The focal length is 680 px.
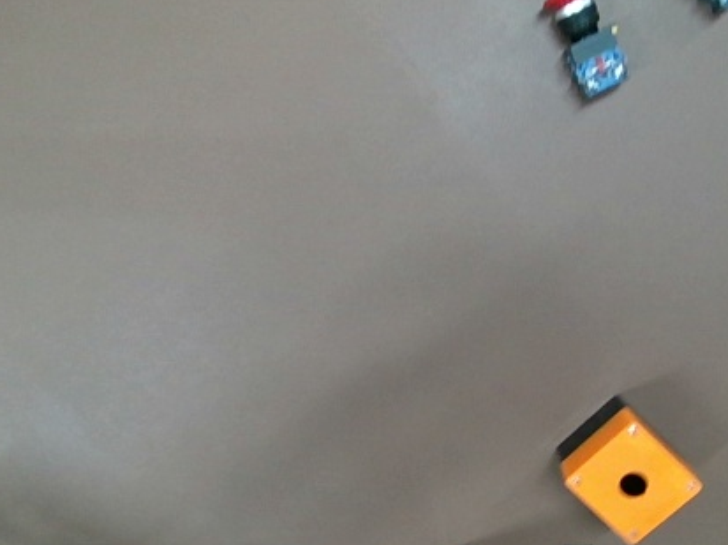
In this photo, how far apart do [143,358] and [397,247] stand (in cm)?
25.0

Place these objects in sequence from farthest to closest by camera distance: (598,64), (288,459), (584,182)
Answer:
(288,459) > (584,182) > (598,64)

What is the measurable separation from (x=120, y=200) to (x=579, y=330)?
1.309 ft

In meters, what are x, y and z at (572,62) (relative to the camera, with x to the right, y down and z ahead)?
(0.152, -0.153, 0.498)

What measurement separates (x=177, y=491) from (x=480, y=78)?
1.488 feet

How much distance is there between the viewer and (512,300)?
21.84 inches

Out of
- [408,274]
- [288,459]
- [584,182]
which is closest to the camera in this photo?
[584,182]

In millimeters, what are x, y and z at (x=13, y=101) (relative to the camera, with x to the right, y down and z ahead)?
(-291, -142, 593)

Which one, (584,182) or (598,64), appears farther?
(584,182)

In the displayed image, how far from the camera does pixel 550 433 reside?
1.867 feet

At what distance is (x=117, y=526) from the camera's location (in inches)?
25.69

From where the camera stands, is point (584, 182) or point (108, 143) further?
point (108, 143)

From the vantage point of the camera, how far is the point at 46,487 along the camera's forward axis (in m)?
0.657

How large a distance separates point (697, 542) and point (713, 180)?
312mm

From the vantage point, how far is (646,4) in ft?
1.643

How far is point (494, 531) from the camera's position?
593mm

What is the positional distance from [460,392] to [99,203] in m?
0.347

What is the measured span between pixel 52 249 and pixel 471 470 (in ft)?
1.358

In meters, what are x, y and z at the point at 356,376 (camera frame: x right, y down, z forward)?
(-0.006, 0.090, 0.588)

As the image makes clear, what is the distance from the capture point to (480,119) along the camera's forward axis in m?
0.534

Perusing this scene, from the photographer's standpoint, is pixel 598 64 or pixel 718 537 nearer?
pixel 598 64

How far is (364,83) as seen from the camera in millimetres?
544

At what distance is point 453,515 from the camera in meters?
0.596
